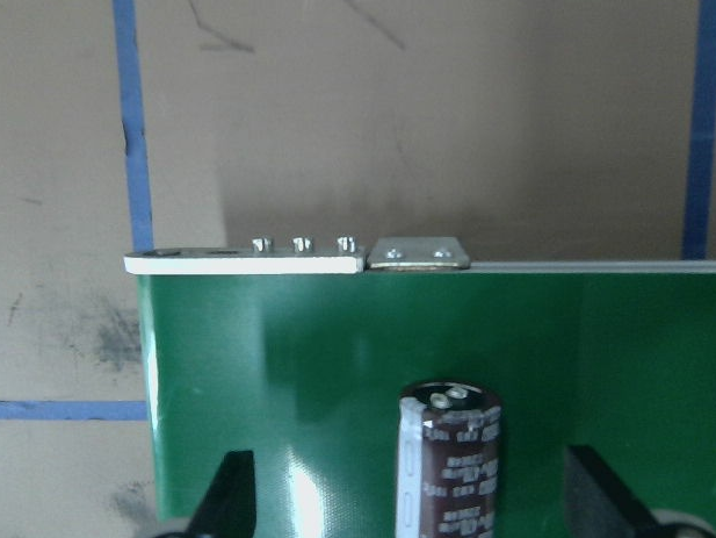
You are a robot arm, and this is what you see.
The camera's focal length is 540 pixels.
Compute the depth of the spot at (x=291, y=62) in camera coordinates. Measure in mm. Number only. 231
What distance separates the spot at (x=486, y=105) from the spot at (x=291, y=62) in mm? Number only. 85
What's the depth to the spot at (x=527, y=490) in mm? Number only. 180
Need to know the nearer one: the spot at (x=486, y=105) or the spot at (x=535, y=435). spot at (x=535, y=435)
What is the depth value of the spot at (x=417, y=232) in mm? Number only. 237
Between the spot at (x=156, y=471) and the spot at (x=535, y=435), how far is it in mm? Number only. 134
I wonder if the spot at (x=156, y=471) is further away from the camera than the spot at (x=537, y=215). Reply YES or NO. NO
